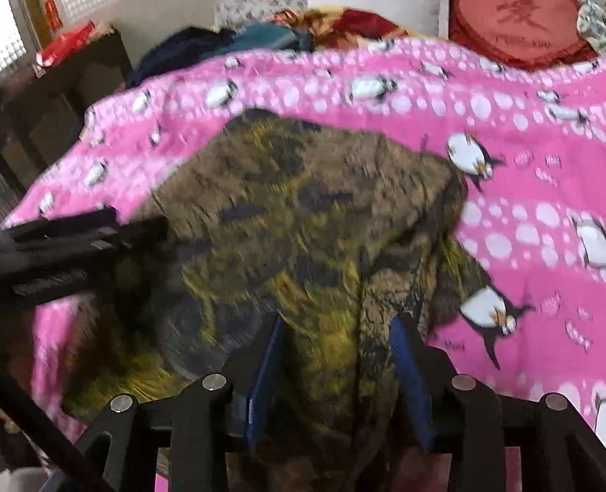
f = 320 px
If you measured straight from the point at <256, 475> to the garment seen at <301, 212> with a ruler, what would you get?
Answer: 0.146 m.
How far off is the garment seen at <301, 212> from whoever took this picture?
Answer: 0.195 m.
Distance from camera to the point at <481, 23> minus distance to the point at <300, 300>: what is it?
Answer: 0.392 m.
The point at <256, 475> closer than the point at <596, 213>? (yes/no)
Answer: Yes.
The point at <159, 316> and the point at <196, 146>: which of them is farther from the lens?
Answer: The point at <196, 146>.
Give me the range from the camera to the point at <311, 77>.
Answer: 0.311 m.
